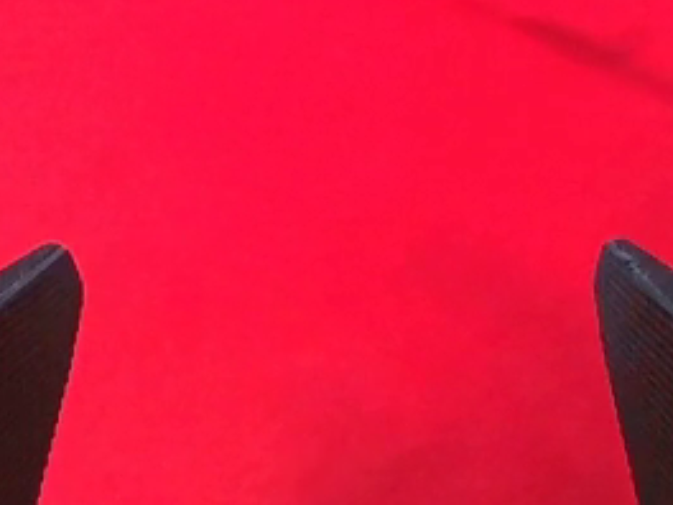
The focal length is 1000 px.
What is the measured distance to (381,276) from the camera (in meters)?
0.308

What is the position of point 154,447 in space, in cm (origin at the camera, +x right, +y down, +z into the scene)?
(-5.8, 6.1, 32.9)

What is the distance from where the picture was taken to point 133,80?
34.8 centimetres

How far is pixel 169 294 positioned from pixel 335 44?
0.321 feet

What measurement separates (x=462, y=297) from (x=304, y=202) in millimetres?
60

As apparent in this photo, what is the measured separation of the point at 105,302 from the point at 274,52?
0.330ft

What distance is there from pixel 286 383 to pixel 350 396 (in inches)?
0.83

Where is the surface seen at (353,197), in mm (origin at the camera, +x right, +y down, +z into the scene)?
(5, -18, 315)

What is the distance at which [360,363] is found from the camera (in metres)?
0.307

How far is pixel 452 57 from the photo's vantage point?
308mm

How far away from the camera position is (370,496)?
0.302 meters

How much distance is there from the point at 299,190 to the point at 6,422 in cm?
20.1

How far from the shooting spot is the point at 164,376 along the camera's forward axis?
33.1cm

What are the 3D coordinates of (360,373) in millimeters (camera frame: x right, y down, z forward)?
(7, 36, 307)

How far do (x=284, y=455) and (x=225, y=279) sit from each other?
0.058m

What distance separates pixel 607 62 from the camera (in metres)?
0.291

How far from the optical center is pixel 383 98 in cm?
31.5

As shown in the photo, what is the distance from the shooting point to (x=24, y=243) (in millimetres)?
356
